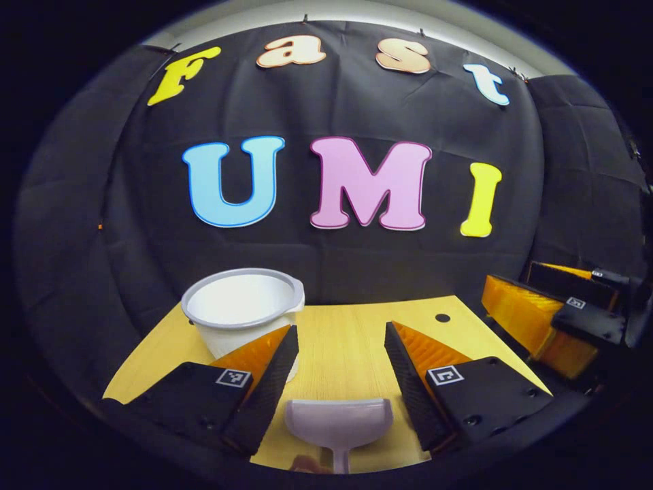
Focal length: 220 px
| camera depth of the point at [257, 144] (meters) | 0.427 |
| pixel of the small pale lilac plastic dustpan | [339, 420] |
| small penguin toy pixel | No small penguin toy in this image. |
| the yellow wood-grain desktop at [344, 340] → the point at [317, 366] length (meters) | 0.100 |
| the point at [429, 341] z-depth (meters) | 0.102 |
